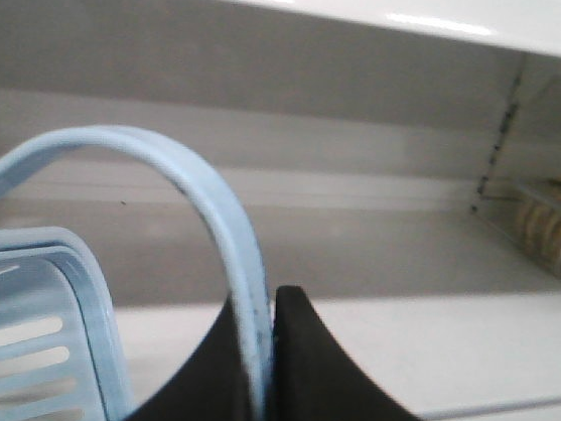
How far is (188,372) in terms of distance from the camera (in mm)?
80

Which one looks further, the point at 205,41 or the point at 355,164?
the point at 355,164

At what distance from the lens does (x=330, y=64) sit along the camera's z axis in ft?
2.011

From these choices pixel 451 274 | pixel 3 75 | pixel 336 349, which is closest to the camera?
pixel 336 349

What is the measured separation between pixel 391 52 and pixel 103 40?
345mm

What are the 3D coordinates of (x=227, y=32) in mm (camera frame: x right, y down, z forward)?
(-60, -201, 559)

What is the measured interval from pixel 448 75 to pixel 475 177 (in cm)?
17.6

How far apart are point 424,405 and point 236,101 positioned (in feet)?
1.254

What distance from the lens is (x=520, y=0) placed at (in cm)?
24.5

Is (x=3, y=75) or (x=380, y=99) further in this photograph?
(x=380, y=99)

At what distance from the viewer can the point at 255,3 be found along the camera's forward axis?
0.206 metres

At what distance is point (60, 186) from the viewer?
58.2 cm

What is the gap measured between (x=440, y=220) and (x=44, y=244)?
1.981ft

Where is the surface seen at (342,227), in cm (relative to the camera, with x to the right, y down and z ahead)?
(8.2, 2.2, 66.2)

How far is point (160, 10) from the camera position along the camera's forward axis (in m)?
0.529

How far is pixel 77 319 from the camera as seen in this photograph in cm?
25.8

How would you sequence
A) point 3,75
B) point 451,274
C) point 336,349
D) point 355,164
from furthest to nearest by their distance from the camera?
point 355,164 → point 451,274 → point 3,75 → point 336,349

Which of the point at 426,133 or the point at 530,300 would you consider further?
the point at 426,133

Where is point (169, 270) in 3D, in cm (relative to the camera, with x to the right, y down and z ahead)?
(-12.6, 6.8, 56.6)

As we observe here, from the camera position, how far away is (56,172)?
1.878 ft

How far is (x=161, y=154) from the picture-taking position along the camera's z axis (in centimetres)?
10.1

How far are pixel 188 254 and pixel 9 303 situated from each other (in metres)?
0.353
